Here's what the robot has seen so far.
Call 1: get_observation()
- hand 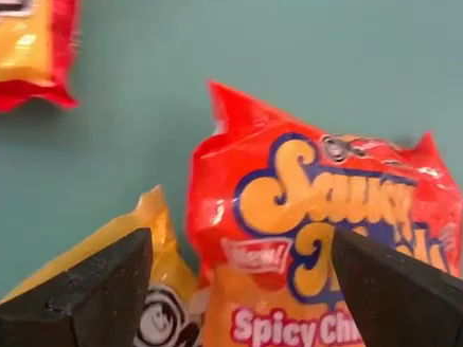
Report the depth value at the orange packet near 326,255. It's 10.9 cm away.
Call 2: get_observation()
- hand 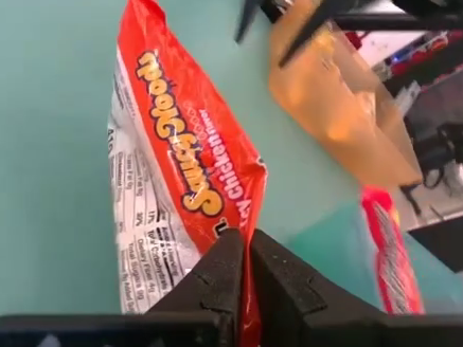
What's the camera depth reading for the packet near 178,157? The camera is 11.8 cm from the packet near 178,157.
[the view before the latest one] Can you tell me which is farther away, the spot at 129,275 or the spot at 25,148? The spot at 25,148 lies farther out.
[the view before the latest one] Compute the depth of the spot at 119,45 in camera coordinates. I'd estimate 13.5 cm.
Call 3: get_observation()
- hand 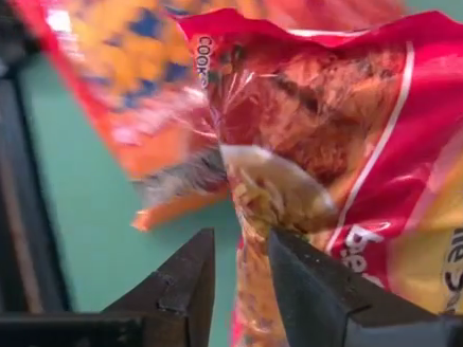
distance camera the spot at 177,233 Roughly 16.2 cm.
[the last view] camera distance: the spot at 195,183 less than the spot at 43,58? yep
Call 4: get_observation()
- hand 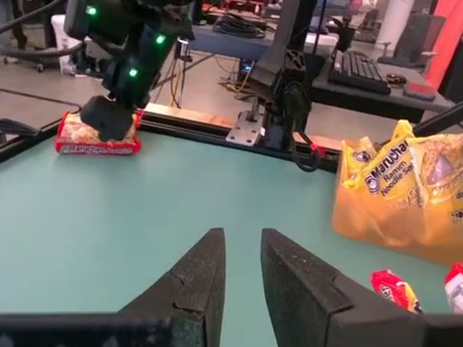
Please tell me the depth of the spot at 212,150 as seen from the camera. Roughly 59.4 cm.
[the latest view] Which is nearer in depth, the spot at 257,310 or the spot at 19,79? The spot at 257,310 is closest.
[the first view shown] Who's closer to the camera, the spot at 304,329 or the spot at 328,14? The spot at 304,329 is the nearer one.
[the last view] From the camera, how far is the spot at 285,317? Roughly 8.0 cm.
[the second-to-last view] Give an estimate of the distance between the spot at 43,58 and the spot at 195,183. Somewhere around 13.5 cm.
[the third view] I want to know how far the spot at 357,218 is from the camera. Roughly 9.9 cm.
